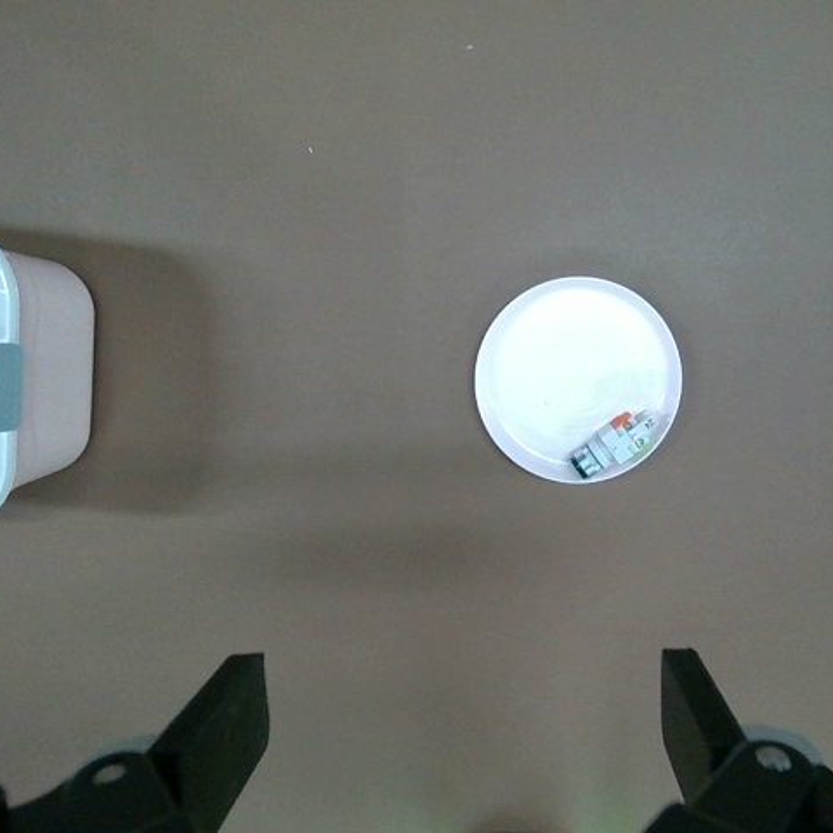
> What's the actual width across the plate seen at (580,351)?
184mm
